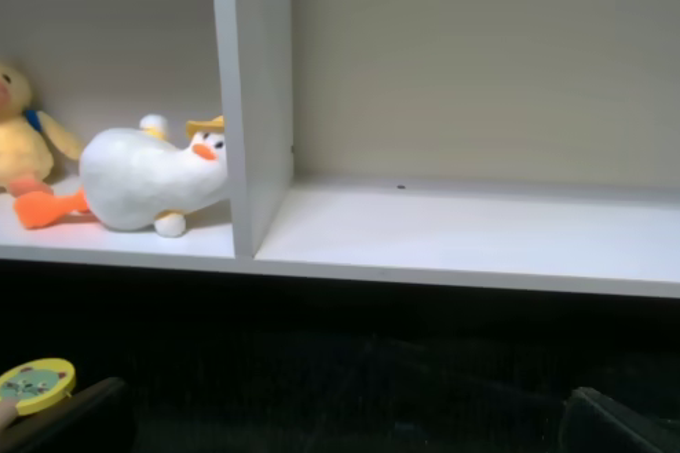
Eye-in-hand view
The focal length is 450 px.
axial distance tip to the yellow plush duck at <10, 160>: 11.4 inches
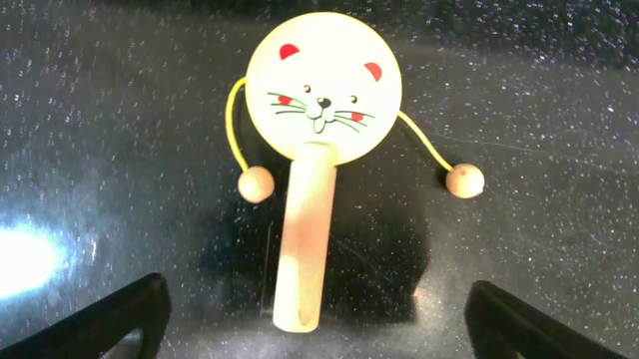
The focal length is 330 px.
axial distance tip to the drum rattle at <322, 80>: 1.1 inches
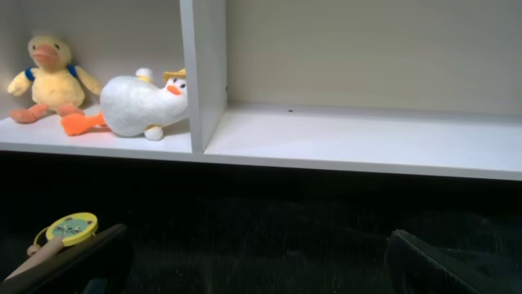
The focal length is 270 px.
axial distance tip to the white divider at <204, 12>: 9.5 inches
